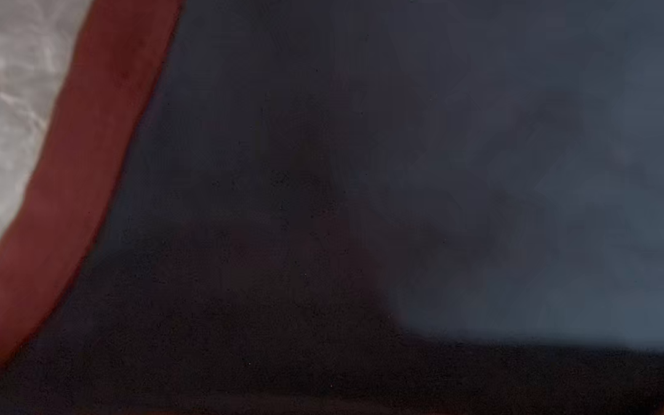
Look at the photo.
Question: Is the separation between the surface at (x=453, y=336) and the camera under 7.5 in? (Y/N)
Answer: Y

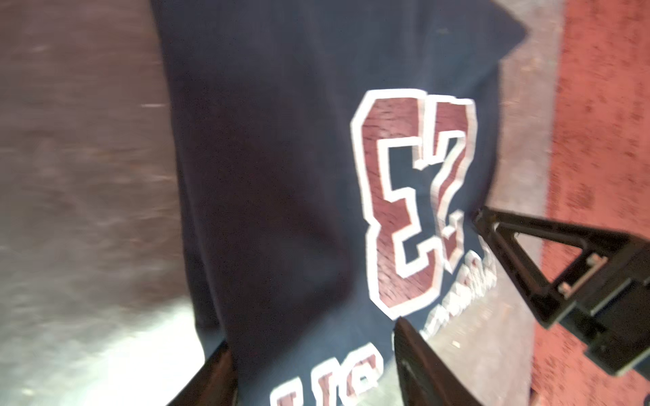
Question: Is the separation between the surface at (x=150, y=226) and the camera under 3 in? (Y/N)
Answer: N

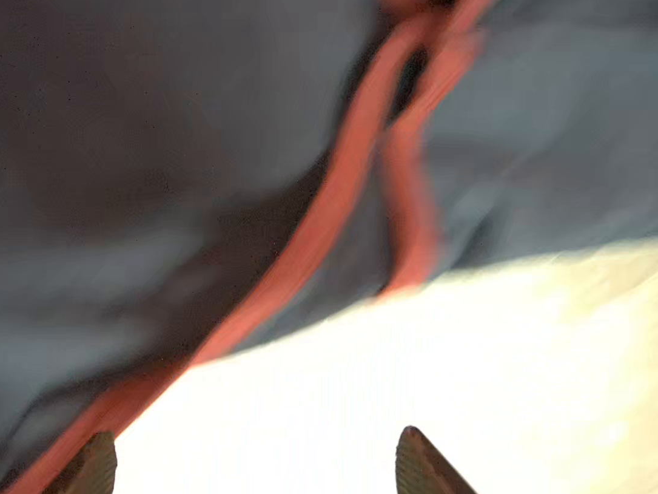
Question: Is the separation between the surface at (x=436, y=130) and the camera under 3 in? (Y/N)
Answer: N

